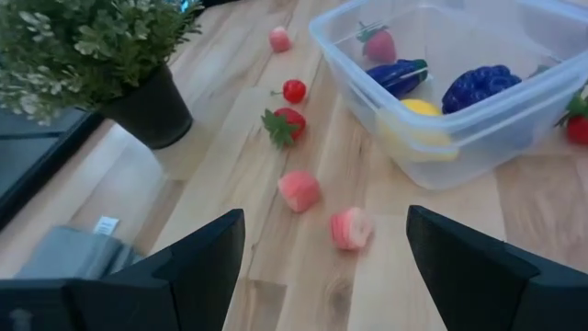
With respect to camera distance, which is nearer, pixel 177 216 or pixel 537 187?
pixel 537 187

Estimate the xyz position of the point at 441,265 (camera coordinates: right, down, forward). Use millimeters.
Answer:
(41, 27, 84)

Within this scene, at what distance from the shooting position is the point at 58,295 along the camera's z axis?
1.39 inches

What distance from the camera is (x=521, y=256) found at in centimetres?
6.7

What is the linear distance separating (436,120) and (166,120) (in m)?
0.280

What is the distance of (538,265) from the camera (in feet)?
0.204

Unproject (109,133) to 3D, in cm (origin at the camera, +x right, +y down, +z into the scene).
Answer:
(-26.1, -4.9, 41.3)

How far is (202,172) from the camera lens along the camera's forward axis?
302 mm

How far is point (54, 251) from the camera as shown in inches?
10.41

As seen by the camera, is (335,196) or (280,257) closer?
(280,257)

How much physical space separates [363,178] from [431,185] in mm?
51

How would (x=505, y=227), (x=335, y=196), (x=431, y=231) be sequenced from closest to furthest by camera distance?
(x=431, y=231)
(x=505, y=227)
(x=335, y=196)

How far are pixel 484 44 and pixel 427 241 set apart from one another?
0.207 metres

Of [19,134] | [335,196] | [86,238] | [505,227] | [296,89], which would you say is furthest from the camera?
[19,134]

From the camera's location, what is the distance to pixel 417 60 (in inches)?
10.90

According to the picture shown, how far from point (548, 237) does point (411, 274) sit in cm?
8.2

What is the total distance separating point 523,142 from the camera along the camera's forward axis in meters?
0.188

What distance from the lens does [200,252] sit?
0.232 ft

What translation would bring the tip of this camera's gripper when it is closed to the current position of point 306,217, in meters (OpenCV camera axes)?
(-0.003, 0.019, 0.122)

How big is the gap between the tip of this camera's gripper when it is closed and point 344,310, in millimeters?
100

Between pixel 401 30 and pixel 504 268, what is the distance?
268 mm

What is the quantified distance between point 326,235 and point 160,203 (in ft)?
0.567

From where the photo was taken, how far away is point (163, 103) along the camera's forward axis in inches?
12.32

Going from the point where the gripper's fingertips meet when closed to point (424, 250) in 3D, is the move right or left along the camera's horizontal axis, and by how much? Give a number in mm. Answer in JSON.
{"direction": "right", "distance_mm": 30}

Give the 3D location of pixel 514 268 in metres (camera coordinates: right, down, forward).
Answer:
(0.045, 0.021, 0.061)

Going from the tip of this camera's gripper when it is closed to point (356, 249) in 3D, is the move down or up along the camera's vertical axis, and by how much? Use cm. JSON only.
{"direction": "down", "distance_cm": 3.6}

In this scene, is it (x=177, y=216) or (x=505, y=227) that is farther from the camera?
(x=177, y=216)
